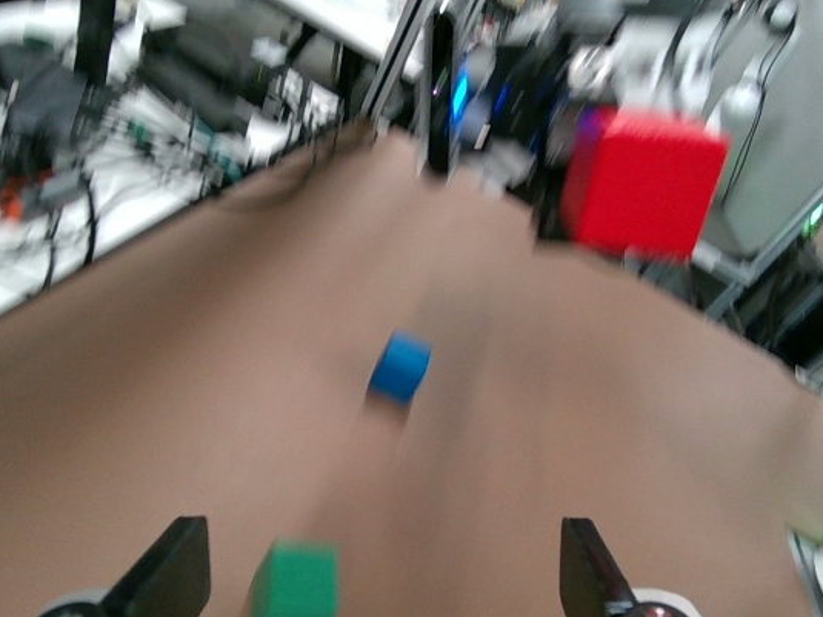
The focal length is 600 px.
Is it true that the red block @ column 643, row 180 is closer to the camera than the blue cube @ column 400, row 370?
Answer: yes
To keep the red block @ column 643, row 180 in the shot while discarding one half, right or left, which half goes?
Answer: left
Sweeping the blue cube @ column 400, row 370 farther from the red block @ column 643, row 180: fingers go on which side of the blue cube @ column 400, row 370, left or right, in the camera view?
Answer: right
